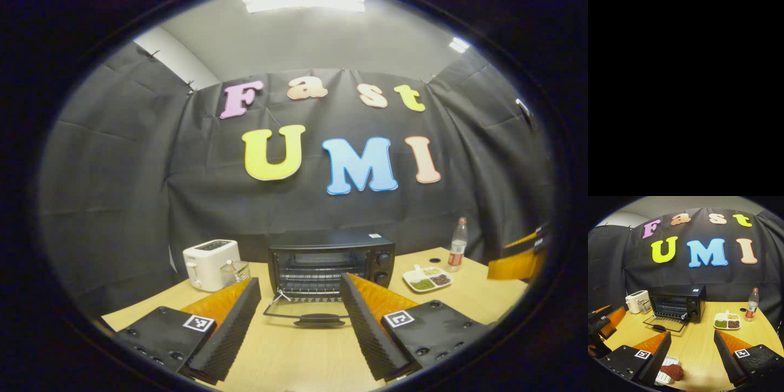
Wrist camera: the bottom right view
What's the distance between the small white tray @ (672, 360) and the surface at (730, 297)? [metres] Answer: About 0.649 m
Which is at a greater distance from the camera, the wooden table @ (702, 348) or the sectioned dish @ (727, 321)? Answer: The sectioned dish
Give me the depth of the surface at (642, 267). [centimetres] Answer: About 85.7 cm
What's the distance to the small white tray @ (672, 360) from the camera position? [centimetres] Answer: About 22.3 cm
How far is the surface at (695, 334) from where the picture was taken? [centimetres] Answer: About 36.9 cm
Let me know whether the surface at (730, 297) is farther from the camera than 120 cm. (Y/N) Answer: N
